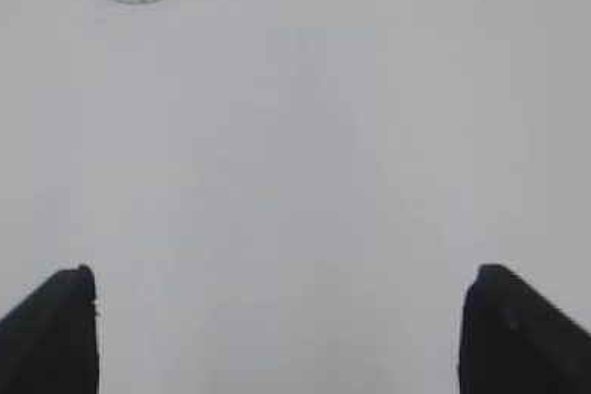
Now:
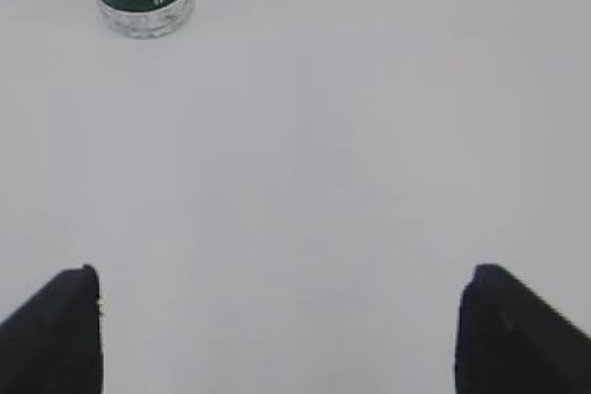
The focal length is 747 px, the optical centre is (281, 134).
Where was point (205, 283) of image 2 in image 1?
[200, 259]
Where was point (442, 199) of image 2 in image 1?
[442, 172]
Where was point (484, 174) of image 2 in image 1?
[486, 146]
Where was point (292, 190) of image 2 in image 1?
[289, 162]
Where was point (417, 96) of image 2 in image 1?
[418, 65]
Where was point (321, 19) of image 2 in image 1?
out of view
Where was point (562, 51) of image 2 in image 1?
[568, 17]
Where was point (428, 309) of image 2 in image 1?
[427, 285]
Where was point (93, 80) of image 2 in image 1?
[84, 46]
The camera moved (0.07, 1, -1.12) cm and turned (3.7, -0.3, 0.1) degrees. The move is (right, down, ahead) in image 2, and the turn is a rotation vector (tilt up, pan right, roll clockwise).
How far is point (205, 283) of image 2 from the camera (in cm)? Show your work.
Same point in image 1: (200, 259)
Lens distortion: small
Without the rotation = (200, 259) rotated by (-3.7, 0.3, -0.1) degrees = (203, 309)
Disparity in y = 309 − 283 = 26 px
Pixels from centre = 309 − 134 = 175 px
Depth = (focal length × move down − pixels from centre × move ahead) ÷ disparity = (747 × 1 − 175 × (-1.12)) ÷ 26 = (747 − (-196)) ÷ 26 = 943 ÷ 26 = 36.3 cm
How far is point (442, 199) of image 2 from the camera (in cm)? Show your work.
Same point in image 1: (442, 172)
Lens distortion: small
Without the rotation = (442, 172) rotated by (-3.7, 0.3, -0.1) degrees = (447, 220)
Disparity in y = 220 − 199 = 21 px
Pixels from centre = 220 − 134 = 86 px
Depth = (focal length × move down − pixels from centre × move ahead) ÷ disparity = (747 × 1 − 86 × (-1.12)) ÷ 21 = (747 − (-96.32)) ÷ 21 = 843.32 ÷ 21 = 40.2 cm
